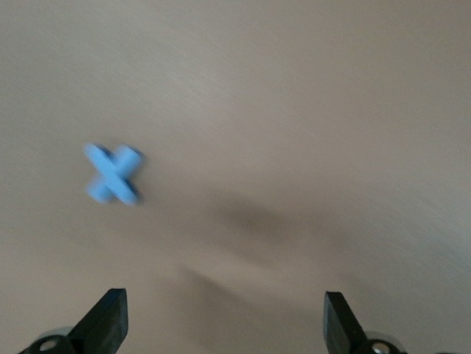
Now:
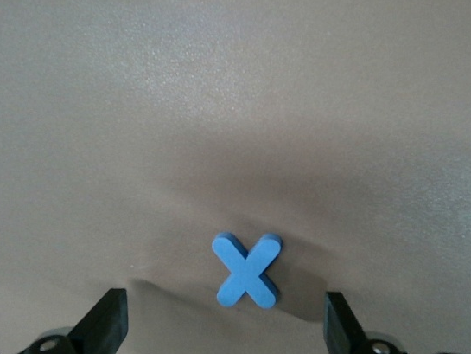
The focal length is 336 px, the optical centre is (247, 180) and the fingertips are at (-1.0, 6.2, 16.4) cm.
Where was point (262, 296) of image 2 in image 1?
[126, 195]
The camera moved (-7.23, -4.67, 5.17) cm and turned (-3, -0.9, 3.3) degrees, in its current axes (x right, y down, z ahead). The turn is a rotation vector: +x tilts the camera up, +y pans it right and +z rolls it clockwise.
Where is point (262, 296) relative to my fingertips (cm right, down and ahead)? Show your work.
Same point in image 1: (126, 195)
Lens distortion: small
With the camera's turn undone = (126, 195) rotated by (3, 0.9, -3.3) degrees = (133, 184)
Shift in x = 133 − 262 = -129 px
Pixels from centre = 133 − 247 = -114 px
Depth = (focal length × move right − pixels from centre × move ahead) / shift = (336 × (-7.23) − (-114) × 5.17) / (-129) = (-2429.28 − (-589.38)) / (-129) = -1839.9 / (-129) = 14.3 cm
Right of the camera = (x − centre x) × depth / focal length = (262 − 247) × 14.3 / 336 = 0.6 cm
Down from the camera = (y − centre y) × depth / focal length = (296 − 180) × 14.3 / 336 = 4.9 cm
Offset = (right, down, depth) − fingertips = (0.6, 4.9, 14.3) − (-1.0, 6.2, 16.4) = (1.6, -1.3, -2.1) cm
Between the fingers? maybe
